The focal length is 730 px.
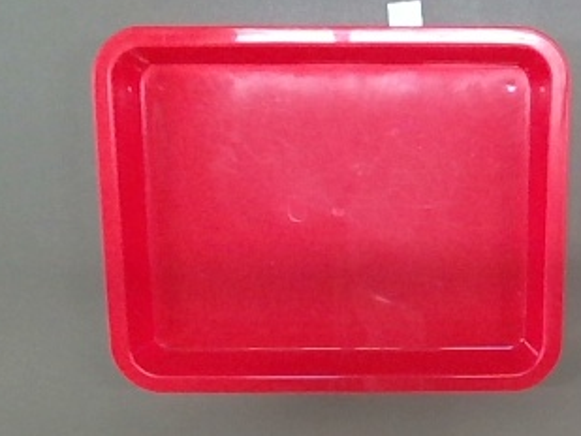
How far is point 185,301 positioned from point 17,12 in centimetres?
24.0

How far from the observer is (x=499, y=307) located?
1.769 feet

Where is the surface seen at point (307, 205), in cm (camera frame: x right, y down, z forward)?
(1.4, -0.9, 55.1)

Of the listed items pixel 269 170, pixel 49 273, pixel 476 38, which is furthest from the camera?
pixel 49 273

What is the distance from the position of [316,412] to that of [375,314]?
9.2 centimetres

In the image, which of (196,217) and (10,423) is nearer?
(196,217)

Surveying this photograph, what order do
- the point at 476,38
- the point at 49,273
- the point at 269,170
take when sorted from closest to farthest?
the point at 476,38 < the point at 269,170 < the point at 49,273

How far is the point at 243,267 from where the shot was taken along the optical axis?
0.565 m

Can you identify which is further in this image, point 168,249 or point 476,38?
point 168,249

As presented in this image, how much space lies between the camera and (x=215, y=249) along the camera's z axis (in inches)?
22.30

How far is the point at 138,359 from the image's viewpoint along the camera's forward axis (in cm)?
56.2

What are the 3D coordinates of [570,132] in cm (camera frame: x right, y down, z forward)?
(20.6, -6.4, 51.5)

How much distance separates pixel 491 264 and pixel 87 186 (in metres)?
0.308

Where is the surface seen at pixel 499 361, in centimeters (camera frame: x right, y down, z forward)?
(15.8, 10.9, 53.4)

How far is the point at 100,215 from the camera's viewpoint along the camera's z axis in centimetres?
57.7

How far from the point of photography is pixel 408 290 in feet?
1.799

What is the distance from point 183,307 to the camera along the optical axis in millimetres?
577

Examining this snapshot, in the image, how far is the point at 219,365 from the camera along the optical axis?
567mm

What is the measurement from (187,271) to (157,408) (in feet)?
0.375

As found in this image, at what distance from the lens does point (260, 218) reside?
558mm

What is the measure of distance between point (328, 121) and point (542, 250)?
0.184 m

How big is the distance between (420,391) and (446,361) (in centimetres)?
3.5

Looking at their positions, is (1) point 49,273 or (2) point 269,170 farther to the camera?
(1) point 49,273
